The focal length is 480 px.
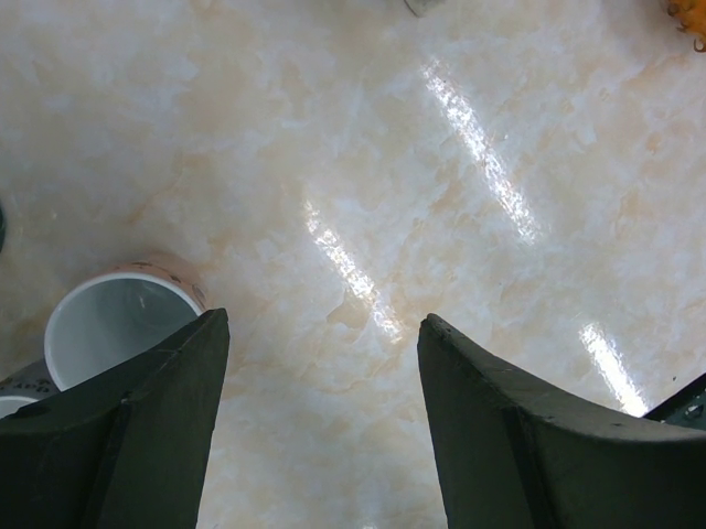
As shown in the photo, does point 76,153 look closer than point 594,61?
Yes

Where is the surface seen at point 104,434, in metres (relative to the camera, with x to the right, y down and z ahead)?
(-0.035, 0.024, 0.064)

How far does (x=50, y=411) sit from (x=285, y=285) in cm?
27.5

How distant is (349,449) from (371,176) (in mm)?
217

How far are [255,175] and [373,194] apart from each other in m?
0.084

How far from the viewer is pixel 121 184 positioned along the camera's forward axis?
30.7 centimetres

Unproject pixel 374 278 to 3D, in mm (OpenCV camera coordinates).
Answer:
(15, 10, 357)

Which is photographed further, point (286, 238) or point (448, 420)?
point (286, 238)

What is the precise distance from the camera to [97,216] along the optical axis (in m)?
0.308

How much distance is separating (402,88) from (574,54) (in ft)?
0.422

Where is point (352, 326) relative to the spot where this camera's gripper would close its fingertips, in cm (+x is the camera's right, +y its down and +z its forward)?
(1.0, 2.8, 21.3)

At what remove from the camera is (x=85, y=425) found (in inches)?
2.40

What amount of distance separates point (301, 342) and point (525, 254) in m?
0.185

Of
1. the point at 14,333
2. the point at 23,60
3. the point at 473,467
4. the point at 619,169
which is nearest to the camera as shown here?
the point at 473,467

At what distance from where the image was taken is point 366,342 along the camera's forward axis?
1.205 feet

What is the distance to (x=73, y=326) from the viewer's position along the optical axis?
0.767 feet

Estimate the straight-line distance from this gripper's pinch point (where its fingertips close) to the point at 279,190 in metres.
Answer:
0.197

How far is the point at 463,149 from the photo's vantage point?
1.143 feet

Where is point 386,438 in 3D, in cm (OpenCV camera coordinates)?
(2.7, 14.1, 39.0)

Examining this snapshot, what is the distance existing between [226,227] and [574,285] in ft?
0.902

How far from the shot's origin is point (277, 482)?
1.246 feet

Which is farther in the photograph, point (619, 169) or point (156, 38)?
point (619, 169)

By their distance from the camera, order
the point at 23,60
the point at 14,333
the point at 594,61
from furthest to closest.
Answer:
1. the point at 594,61
2. the point at 14,333
3. the point at 23,60

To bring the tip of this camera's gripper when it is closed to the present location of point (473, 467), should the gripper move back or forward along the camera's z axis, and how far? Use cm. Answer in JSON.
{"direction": "back", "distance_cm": 5.1}

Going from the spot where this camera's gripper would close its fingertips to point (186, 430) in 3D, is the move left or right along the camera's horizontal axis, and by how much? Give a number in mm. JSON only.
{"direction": "left", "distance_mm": 26}

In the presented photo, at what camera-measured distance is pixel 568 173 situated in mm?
369

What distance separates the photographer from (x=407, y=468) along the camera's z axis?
0.400 metres
